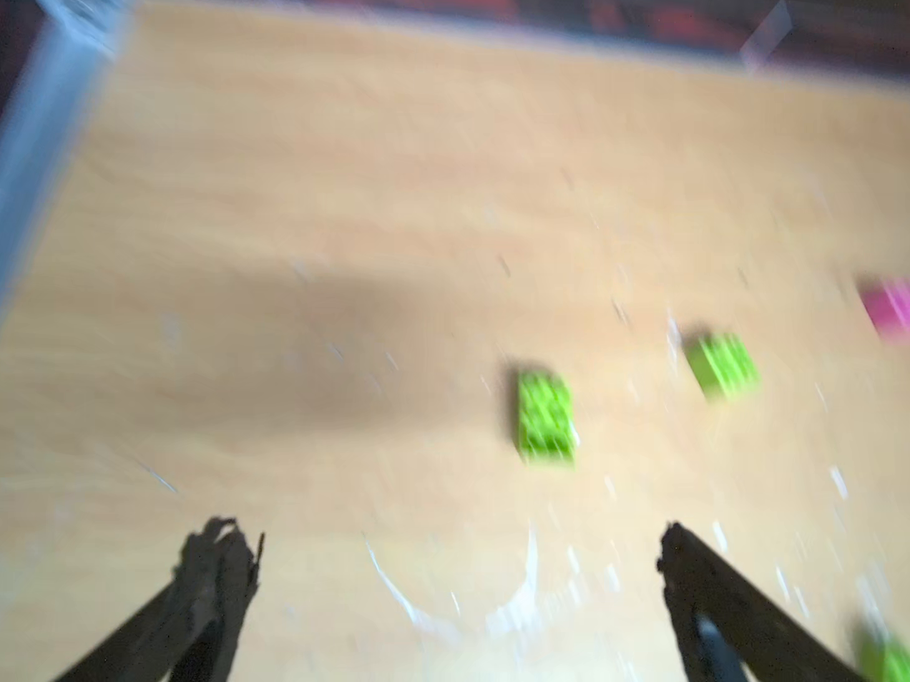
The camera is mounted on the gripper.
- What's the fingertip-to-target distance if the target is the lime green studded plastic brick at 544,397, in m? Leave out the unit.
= 0.186
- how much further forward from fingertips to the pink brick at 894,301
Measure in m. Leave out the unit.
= 0.240
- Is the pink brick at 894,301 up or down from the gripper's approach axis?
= down
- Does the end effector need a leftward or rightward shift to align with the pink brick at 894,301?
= right
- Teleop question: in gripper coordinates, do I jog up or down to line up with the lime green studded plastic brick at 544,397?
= down
